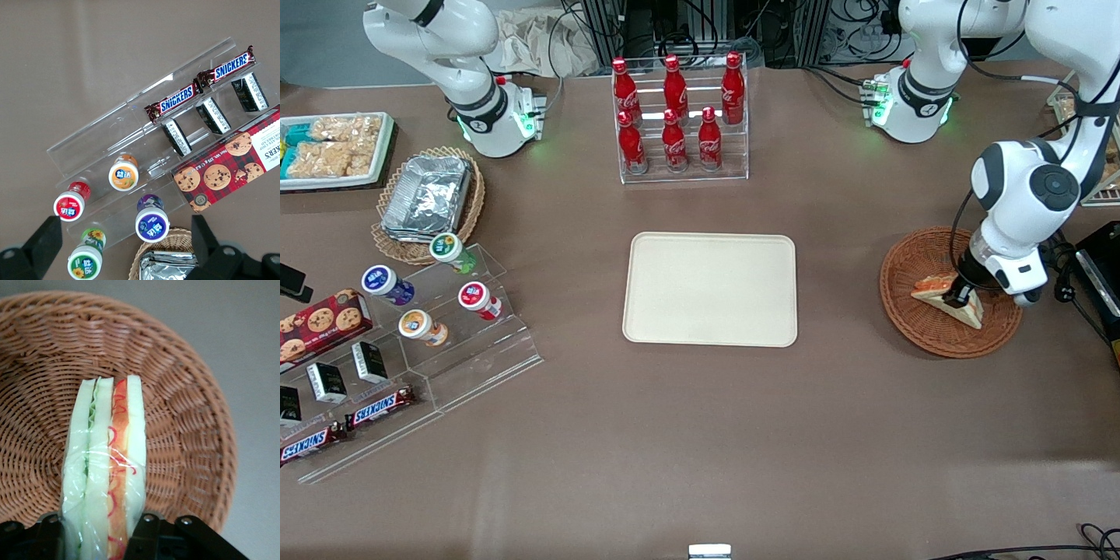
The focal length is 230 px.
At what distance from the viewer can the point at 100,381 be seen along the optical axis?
0.16m

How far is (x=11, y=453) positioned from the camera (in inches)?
8.28

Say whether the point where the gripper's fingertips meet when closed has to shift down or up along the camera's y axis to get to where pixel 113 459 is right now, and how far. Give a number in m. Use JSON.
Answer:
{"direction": "up", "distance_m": 0.033}

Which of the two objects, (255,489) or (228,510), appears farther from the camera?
(255,489)

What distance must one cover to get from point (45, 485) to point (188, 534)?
166 mm

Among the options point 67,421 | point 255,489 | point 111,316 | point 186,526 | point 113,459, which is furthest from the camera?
point 255,489

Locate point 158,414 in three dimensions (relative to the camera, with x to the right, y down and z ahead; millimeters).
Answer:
(18, -6, 229)

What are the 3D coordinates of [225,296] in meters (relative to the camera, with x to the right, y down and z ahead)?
(0.090, -0.129, 0.240)

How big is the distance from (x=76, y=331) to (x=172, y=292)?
111mm

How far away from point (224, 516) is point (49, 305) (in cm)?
22.9

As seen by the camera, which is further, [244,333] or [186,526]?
[244,333]

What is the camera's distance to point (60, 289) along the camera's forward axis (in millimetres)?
219

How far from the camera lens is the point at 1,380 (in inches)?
8.10

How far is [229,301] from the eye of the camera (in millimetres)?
241

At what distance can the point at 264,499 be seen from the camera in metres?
0.27

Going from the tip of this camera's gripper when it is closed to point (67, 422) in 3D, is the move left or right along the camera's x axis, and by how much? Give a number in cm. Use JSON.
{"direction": "left", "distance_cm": 5.4}

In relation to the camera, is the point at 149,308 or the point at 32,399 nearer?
the point at 32,399

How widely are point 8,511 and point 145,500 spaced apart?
0.14 metres

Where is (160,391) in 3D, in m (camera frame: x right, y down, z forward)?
(0.020, -0.028, 0.225)

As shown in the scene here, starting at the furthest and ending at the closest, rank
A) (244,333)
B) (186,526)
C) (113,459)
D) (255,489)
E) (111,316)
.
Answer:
(255,489) → (244,333) → (111,316) → (113,459) → (186,526)

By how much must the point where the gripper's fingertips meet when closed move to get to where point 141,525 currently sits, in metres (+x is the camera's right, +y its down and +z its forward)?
(0.017, -0.004, -0.055)

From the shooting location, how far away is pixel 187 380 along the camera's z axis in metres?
0.20

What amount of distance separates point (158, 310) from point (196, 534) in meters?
0.21

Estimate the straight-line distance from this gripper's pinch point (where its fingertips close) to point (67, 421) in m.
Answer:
0.09

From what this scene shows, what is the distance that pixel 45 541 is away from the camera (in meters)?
0.09

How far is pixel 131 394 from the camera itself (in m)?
0.15

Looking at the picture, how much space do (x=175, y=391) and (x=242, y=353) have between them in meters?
0.10
